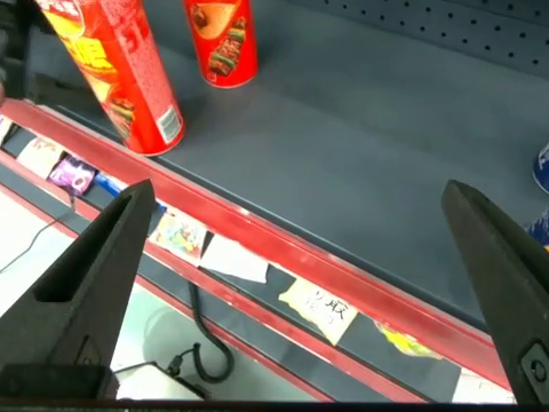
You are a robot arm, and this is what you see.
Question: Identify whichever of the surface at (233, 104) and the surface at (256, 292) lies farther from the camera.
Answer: The surface at (256, 292)

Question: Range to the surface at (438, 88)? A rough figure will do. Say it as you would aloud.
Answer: Sixteen inches

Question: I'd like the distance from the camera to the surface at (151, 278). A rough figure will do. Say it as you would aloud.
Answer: Forty-seven inches

